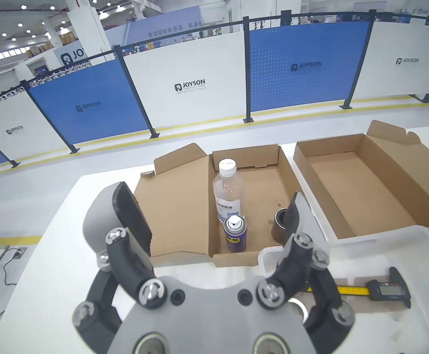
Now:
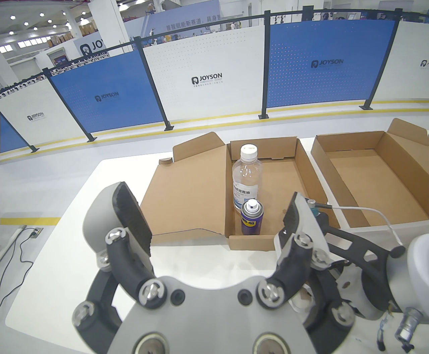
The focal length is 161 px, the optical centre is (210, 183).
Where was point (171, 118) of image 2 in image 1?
[156, 126]
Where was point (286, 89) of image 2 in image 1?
[268, 93]
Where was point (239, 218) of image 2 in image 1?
[224, 233]
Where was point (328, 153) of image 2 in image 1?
[310, 158]
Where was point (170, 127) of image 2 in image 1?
[155, 134]
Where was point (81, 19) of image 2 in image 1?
[61, 28]
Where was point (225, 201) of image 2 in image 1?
[208, 216]
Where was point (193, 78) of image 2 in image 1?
[176, 85]
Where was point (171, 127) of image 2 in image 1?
[157, 134]
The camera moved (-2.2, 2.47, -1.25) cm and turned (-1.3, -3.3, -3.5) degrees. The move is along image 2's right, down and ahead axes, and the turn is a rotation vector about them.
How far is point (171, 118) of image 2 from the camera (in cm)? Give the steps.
Match in image 1: (156, 126)
Lens distortion: small
With the camera's turn undone = (156, 126) rotated by (1.3, 3.3, 3.5) degrees = (169, 120)
Disparity in x = 169 − 171 = -2 px, too small to triangulate
Estimated depth ≈ 250.1 cm
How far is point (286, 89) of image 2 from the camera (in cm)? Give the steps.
Match in image 1: (268, 93)
Lens distortion: small
With the camera's turn undone = (268, 93) rotated by (1.3, 3.3, 3.5) degrees = (285, 90)
Disparity in x = 285 − 286 = -1 px, too small to triangulate
Estimated depth ≈ 211.3 cm
